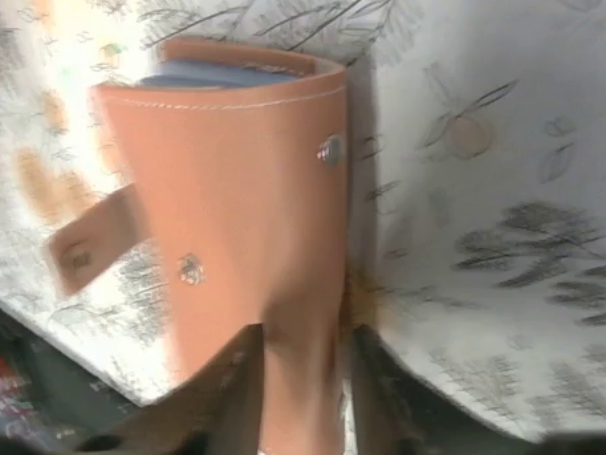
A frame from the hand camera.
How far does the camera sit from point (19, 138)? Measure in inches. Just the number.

10.9

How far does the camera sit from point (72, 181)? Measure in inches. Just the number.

10.0

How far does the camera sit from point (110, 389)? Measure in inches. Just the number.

13.0

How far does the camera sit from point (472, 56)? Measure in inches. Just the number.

4.4

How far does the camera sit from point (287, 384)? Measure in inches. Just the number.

6.0

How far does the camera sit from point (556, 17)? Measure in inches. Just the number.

3.9

